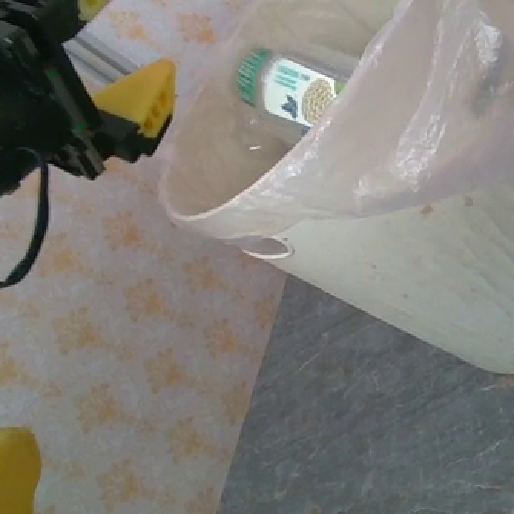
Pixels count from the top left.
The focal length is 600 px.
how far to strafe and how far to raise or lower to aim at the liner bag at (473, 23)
right by 2.3 inches, up by 1.5 inches
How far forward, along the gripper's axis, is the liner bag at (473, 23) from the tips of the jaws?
roughly 8.5 inches
